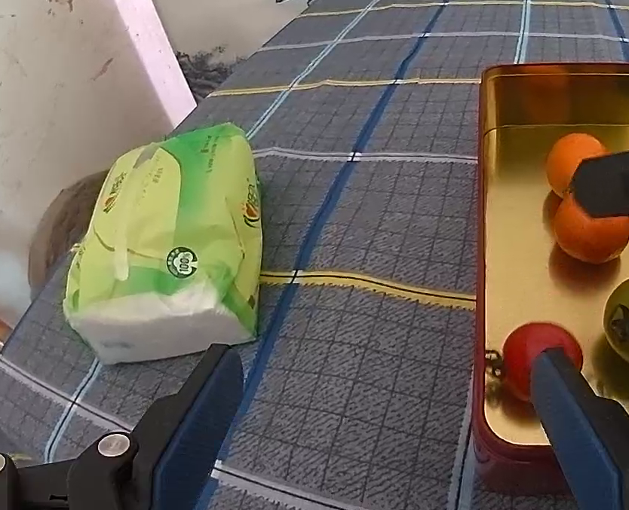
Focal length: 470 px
Is it the point at column 283, row 227 or the point at column 449, row 273 that's farther from the camera? The point at column 283, row 227
Please report the distance between the lens and the checked tablecloth at column 369, row 207. (in cm) 27.3 centimeters
Which is closer to the camera if you compare the point at column 419, row 86 and the point at column 373, row 360? The point at column 373, row 360
Along the viewing direction, how far away is the point at column 280, row 135, in cm? 36.0 centimeters
Camera-to-point at column 114, row 309 range, in cm? 20.8 centimeters
Distance of the point at column 542, row 242 from the lens, in cm? 21.7 centimeters
Estimate the real-world distance between the checked tablecloth at column 369, row 207 and the point at column 449, row 273. (in cm) 7.1 centimeters
